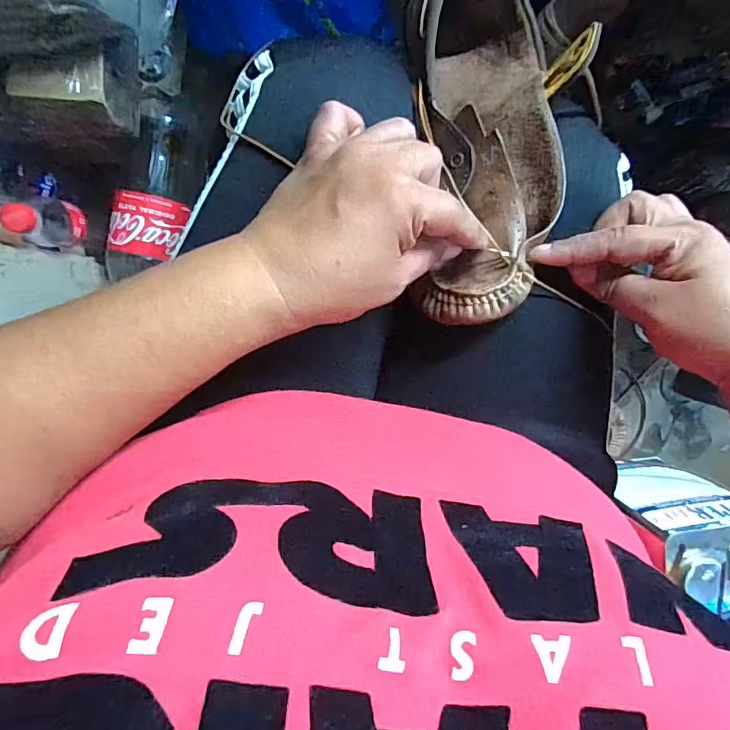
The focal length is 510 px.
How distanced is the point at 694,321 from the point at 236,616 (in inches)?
9.85

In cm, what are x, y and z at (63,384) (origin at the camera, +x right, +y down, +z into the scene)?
(-11.9, 0.8, 20.2)

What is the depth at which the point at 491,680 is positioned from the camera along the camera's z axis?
142mm

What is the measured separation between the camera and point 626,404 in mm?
788

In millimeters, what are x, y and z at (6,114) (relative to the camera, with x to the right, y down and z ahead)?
(-353, -248, 506)

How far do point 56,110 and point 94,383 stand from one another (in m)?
0.47

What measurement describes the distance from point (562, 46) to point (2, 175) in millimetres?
624

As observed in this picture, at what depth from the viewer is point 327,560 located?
6.15 inches

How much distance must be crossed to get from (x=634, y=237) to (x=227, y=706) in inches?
10.69

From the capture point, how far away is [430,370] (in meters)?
0.34

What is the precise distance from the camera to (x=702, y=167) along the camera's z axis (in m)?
0.64

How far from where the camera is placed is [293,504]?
17.2cm

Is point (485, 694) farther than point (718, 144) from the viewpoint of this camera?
No

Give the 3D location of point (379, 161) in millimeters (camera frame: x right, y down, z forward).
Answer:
(7, -94, 232)

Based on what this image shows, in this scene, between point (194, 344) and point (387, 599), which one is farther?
point (194, 344)

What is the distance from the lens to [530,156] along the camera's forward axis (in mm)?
290

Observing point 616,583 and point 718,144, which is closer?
point 616,583

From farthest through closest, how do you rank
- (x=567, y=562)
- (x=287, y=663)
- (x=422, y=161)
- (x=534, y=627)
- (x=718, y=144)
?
(x=718, y=144) > (x=422, y=161) > (x=567, y=562) > (x=534, y=627) > (x=287, y=663)

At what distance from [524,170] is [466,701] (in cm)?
26.6

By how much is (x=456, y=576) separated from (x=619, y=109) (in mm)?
732

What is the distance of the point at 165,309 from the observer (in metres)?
0.21

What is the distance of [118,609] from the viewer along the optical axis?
5.10 inches

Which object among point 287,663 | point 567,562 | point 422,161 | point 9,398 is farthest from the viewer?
point 422,161
